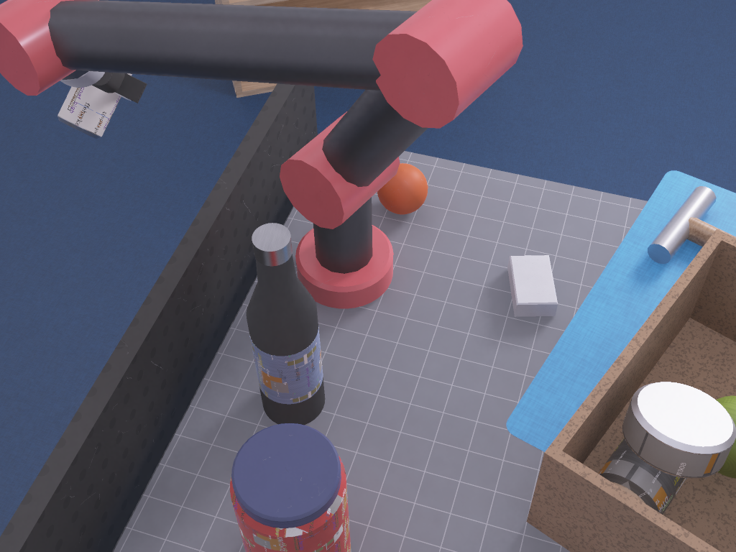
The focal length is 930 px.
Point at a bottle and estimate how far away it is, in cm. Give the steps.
Position in the image: (284, 332)
Opposite edges: (248, 327), (317, 320)
Span in the image = sqrt((317 - 248)^2 + (327 - 320)^2) = 69 px
Real span ≈ 5.7 cm
Depth = focal length * real span / span in the image = 930 * 5.7 / 69 = 76.8 cm
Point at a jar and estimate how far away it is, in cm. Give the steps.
Position in the image: (290, 491)
Opposite edges: (230, 487), (346, 487)
Span in the image = 346 - 230 = 116 px
Real span ≈ 8.5 cm
Depth = focal length * real span / span in the image = 930 * 8.5 / 116 = 68.1 cm
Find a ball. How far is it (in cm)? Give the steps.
Position in the image: (404, 190)
Opposite edges: (389, 210), (420, 171)
Span in the image = sqrt((420 - 389)^2 + (210 - 171)^2) = 50 px
Real span ≈ 5.4 cm
Depth = focal length * real span / span in the image = 930 * 5.4 / 50 = 100.4 cm
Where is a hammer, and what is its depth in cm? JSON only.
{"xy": [685, 226], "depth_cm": 99.8}
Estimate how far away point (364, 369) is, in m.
0.915
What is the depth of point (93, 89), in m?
1.041
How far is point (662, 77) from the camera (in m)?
2.568
